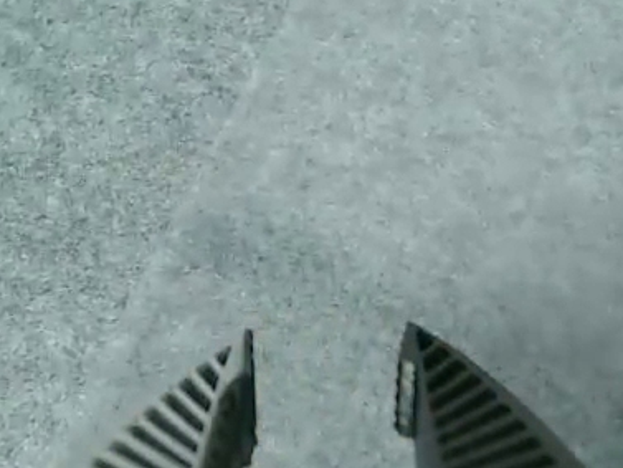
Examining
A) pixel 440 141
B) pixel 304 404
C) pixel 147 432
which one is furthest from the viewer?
pixel 440 141

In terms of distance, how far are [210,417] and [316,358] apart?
0.559 ft

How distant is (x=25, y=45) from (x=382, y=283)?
0.588 feet

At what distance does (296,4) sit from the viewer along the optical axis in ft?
1.03

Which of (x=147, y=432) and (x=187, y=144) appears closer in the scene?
(x=147, y=432)

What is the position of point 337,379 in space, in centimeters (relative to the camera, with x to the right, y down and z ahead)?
(1.0, 5.3, 27.0)

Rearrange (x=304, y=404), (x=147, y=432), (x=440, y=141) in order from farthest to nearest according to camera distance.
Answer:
(x=440, y=141), (x=304, y=404), (x=147, y=432)

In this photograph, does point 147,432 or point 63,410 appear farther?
point 63,410

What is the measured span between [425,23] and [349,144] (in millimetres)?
62

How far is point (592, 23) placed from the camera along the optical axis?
0.996 ft

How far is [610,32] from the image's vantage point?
0.991 feet

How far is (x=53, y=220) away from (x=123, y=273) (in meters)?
0.04

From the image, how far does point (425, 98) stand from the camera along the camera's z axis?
0.979 ft

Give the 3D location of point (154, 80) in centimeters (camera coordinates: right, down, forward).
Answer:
(-6.4, -6.3, 30.7)

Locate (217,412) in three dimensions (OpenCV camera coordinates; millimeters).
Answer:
(-13, 25, 105)

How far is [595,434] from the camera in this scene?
260mm

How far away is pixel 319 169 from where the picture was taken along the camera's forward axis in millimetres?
292

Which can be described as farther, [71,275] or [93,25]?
[93,25]

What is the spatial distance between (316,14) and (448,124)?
7.3cm

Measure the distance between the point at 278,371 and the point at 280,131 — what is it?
0.311 feet

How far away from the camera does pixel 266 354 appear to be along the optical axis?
0.897ft

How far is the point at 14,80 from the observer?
1.017ft

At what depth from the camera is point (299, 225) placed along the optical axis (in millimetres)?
286
